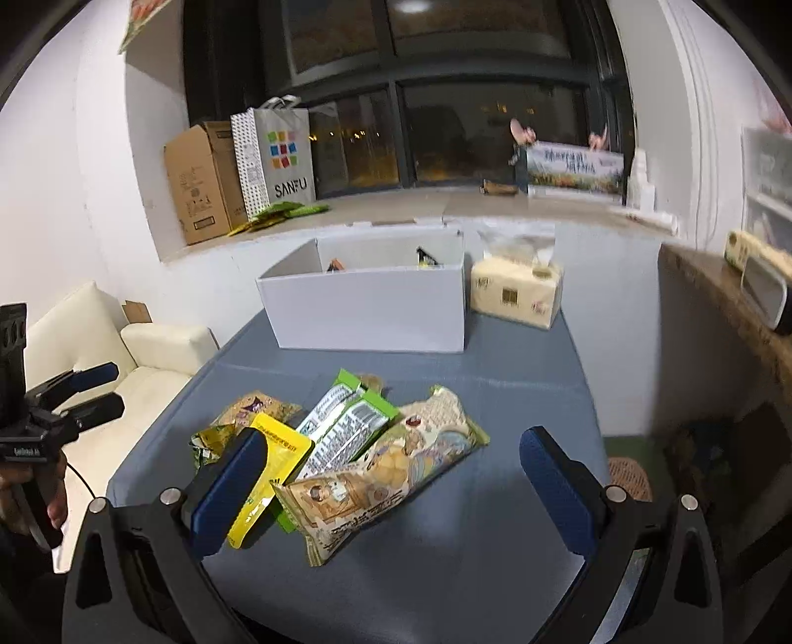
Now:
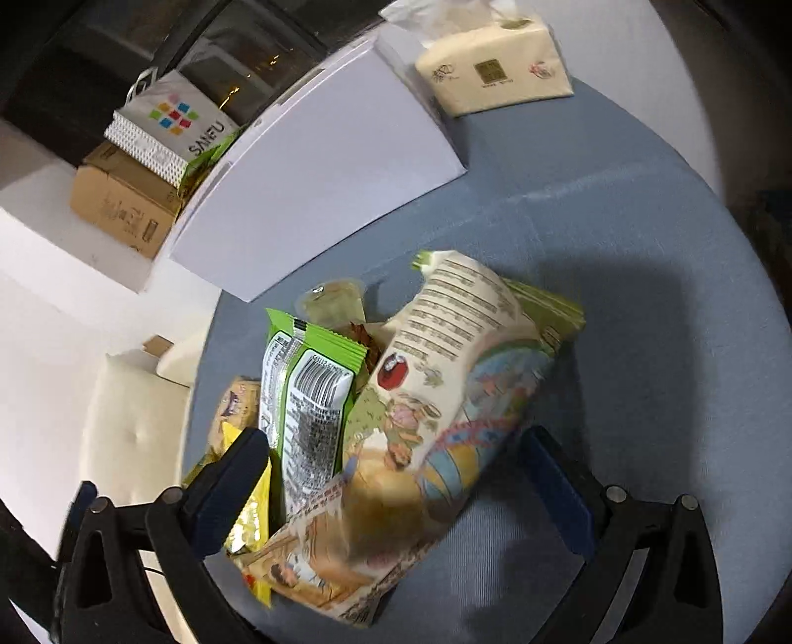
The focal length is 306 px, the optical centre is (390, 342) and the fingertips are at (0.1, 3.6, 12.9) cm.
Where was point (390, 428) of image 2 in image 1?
[407, 439]
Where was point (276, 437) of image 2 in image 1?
[318, 434]
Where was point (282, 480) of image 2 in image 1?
[309, 457]
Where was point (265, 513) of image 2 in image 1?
[286, 471]
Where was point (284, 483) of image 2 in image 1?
[308, 460]
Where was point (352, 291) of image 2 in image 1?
[380, 385]
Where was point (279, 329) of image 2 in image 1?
[343, 383]
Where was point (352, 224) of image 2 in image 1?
[376, 343]
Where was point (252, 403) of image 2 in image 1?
[278, 412]
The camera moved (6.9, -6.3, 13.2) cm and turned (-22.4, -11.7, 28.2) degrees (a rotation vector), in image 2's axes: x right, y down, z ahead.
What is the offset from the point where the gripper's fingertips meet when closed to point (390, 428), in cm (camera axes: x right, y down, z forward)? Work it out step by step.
Match in image 1: (407, 439)
Lens distortion: small
Corrected for the turn = (407, 439) rotated by (22.4, 11.7, -28.2) degrees = (483, 287)
Parallax in y = 287 - 428 = -141 px
Pixels from centre = 287 - 342 = -55 px
Depth = (focal length * move down - pixels from centre * move ahead) / parallax = (306 * (-6.3) - (-55) * 13.2) / (-141) = (-1927.8 - (-726)) / (-141) = -1201.8 / (-141) = 8.5 cm
Right of the camera = (x - centre x) * depth / focal length = (390 - 390) * 8.5 / 306 = 0.0 cm
Down from the camera = (y - centre y) * depth / focal length = (428 - 342) * 8.5 / 306 = 2.4 cm
From the fingertips = (right, down, depth) - fingertips = (0.0, 2.4, 8.5) - (0.1, 3.6, 12.9) = (-0.1, -1.2, -4.4) cm
Is that point where the fingertips would close? no
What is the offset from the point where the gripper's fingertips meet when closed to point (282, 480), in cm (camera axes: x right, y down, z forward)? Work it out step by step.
Match in image 1: (309, 457)
Lens distortion: noticeable, but triangulation still works here
Corrected for the turn = (309, 457) rotated by (22.4, 11.7, -28.2) degrees = (405, 343)
Parallax in y = 343 - 480 = -137 px
Pixels from centre = 343 - 342 = 1 px
Depth = (focal length * move down - pixels from centre * move ahead) / parallax = (306 * (-6.3) - 1 * 13.2) / (-137) = (-1927.8 - 13.2) / (-137) = -1941 / (-137) = 14.2 cm
Right of the camera ≈ -5.7 cm
Down from the camera ≈ 7.3 cm
From the fingertips = (right, down, depth) - fingertips = (-5.7, 7.3, 14.2) - (0.1, 3.6, 12.9) = (-5.8, 3.7, 1.3) cm
Is that point where the fingertips would close? no
